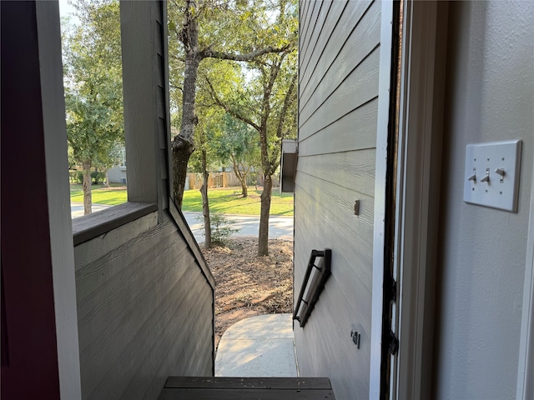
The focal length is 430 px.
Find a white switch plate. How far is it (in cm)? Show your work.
Location: (496, 182)
Opposite edges: (491, 207), (495, 142)
Span in the image = sqrt((495 - 491)**2 + (207 - 142)**2) = 65 px
Real span ~ 11.4 cm
Distance from the camera = focal length * real span / span in the image = 430 * 11.4 / 65 = 75.4 cm
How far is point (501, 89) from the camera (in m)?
0.753
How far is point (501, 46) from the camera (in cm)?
75.3
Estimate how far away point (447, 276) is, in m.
0.807
